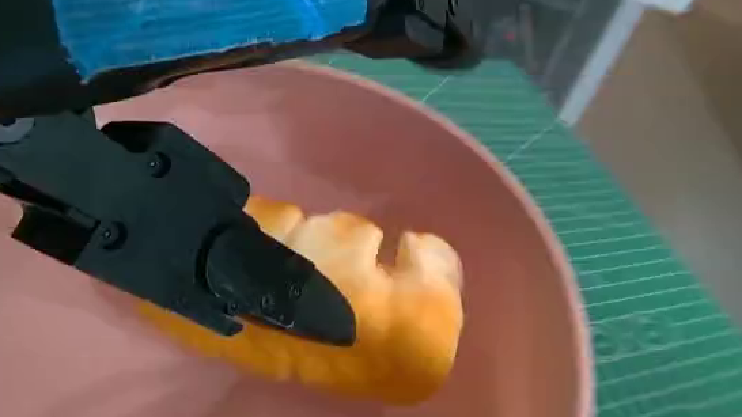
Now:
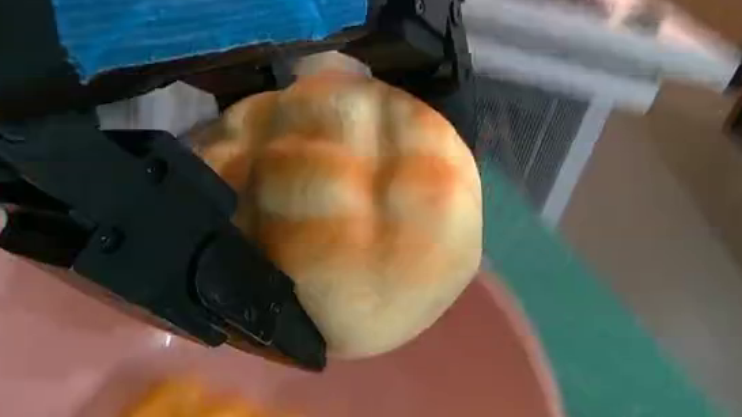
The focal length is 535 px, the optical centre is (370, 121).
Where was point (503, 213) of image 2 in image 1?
[527, 113]
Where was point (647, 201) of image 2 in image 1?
[667, 106]
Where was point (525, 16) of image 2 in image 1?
out of view
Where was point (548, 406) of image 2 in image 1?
[570, 308]
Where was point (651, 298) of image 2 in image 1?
[659, 199]
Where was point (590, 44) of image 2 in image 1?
out of view
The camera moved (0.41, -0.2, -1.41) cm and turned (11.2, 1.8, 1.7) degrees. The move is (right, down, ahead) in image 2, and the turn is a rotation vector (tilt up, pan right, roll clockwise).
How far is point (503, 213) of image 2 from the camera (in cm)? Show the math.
In image 1: (527, 113)
Lens distortion: small
With the camera's turn undone = (527, 113) rotated by (-11.2, -1.8, -1.7) degrees = (512, 214)
Disparity in x = 512 − 503 = 9 px, too small to triangulate
Estimated depth ≈ 42.8 cm
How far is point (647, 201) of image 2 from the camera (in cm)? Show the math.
In image 1: (667, 106)
Lens distortion: small
With the camera's turn undone = (667, 106) rotated by (-11.2, -1.8, -1.7) degrees = (650, 202)
Disparity in x = 650 − 647 = 3 px, too small to triangulate
Estimated depth ≈ 213.1 cm
